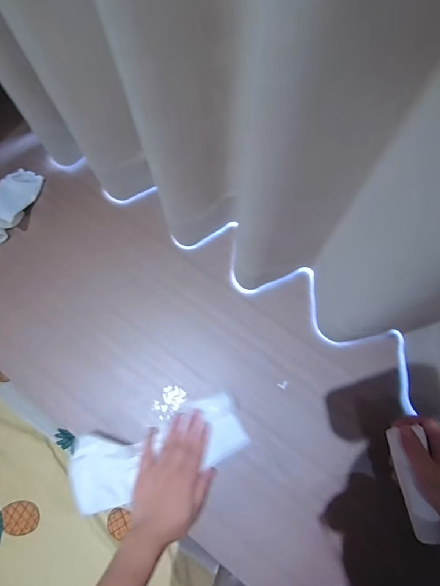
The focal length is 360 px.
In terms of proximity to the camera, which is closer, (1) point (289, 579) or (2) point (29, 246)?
(1) point (289, 579)

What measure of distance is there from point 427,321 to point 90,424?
0.495m

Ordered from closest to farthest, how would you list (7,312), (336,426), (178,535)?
(178,535) < (336,426) < (7,312)

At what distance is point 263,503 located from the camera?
1.636ft

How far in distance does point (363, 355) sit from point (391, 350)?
42 mm

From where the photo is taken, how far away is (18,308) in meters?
0.586

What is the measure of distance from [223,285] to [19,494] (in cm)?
73.0

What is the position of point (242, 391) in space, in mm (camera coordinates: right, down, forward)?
(32, 144, 528)

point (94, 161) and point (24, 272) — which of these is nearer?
point (94, 161)

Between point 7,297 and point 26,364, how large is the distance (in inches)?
4.64

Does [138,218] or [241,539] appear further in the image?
[138,218]

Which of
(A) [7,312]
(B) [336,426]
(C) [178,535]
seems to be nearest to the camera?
(C) [178,535]

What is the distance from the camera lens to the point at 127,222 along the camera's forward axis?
24.44 inches

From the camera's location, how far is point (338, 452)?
1.641 feet

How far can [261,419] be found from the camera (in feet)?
1.701

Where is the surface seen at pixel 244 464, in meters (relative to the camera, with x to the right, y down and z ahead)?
(0.034, 0.244, 0.511)

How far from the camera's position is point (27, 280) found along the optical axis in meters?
0.594

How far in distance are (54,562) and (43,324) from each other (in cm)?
60.8

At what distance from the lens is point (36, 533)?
81.7 centimetres

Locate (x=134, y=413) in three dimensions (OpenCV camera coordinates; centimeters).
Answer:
(-12.6, 17.8, 53.0)

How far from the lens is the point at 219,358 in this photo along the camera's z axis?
0.544 metres

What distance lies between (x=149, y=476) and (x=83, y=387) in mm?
165

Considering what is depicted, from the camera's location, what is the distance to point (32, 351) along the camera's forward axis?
562 mm
